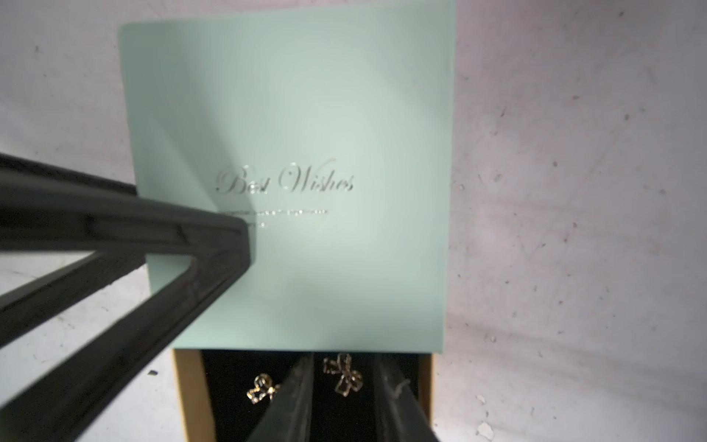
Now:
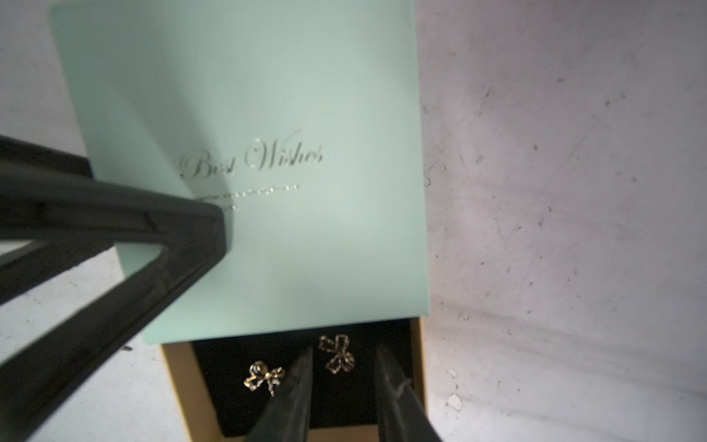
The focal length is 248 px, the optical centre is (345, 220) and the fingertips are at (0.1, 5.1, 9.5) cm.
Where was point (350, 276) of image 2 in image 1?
[371, 300]
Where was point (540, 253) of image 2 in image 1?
[567, 271]
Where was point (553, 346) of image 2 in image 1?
[589, 369]
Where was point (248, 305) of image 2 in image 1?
[268, 320]
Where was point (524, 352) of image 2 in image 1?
[557, 376]
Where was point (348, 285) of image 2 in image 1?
[370, 309]
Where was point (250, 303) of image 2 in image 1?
[269, 319]
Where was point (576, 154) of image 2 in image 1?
[597, 169]
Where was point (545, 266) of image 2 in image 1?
[574, 285]
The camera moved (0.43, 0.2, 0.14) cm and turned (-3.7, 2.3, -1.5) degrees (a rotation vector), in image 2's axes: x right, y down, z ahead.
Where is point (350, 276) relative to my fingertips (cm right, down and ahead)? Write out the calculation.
Same point in image 1: (371, 300)
Lens distortion: small
Corrected for the turn = (371, 300) rotated by (3.7, -2.3, 1.5) degrees = (359, 283)
Disparity in x = 359 − 350 = 9 px, too small to triangulate
Depth ≈ 7.5 cm
Right of the camera = (x − centre x) × depth ÷ focal length = (350 − 345) × 7.5 ÷ 248 = 0.2 cm
Down from the camera = (y − centre y) × depth ÷ focal length = (276 − 220) × 7.5 ÷ 248 = 1.7 cm
Offset = (right, down, depth) − fingertips = (0.2, 1.7, 7.5) − (0.1, 5.1, 9.5) = (0.1, -3.4, -2.0) cm
Between the fingers? no
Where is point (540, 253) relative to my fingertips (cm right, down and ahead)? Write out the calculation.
Same point in image 1: (567, 271)
Lens distortion: small
Corrected for the turn = (567, 271) rotated by (3.7, -2.3, 1.5) degrees = (546, 258)
Disparity in x = 546 − 540 = 6 px, too small to triangulate
Depth ≈ 10.7 cm
Right of the camera = (x − centre x) × depth ÷ focal length = (540 − 345) × 10.7 ÷ 248 = 8.4 cm
Down from the camera = (y − centre y) × depth ÷ focal length = (253 − 220) × 10.7 ÷ 248 = 1.4 cm
Offset = (right, down, depth) − fingertips = (8.4, 1.4, 10.7) − (0.1, 5.1, 9.5) = (8.3, -3.7, 1.2) cm
Between the fingers? no
